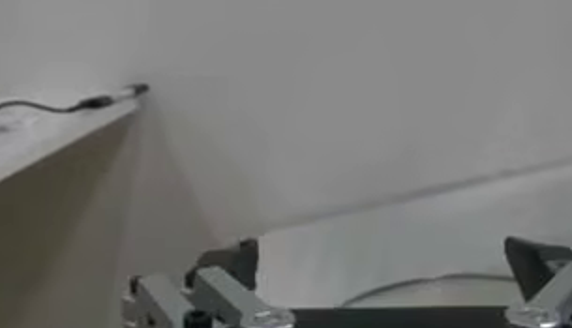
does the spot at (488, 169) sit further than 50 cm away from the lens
yes

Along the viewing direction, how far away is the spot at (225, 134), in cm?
78.4 cm

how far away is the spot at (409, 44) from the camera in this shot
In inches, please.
27.9 in

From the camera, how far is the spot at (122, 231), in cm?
84.9 cm

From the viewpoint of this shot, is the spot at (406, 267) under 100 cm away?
yes

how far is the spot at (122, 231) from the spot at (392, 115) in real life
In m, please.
0.388 m

